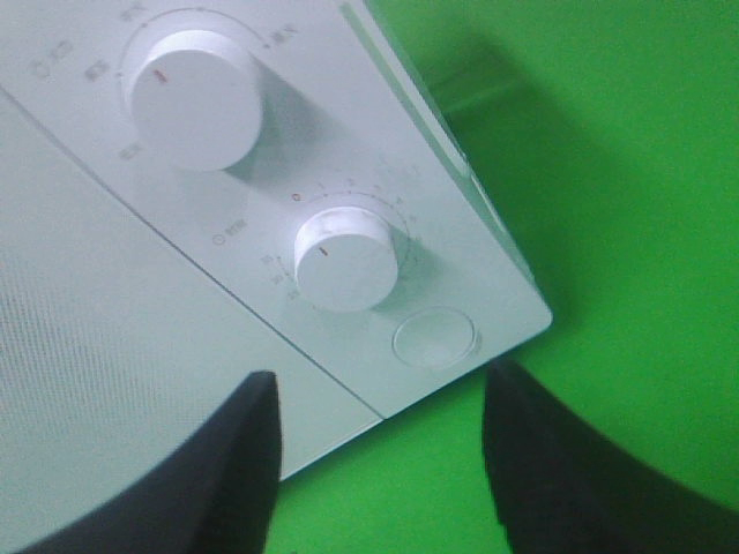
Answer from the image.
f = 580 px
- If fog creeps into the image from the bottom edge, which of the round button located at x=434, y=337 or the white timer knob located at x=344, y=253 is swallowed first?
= the round button
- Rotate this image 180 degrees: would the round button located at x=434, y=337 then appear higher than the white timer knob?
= yes
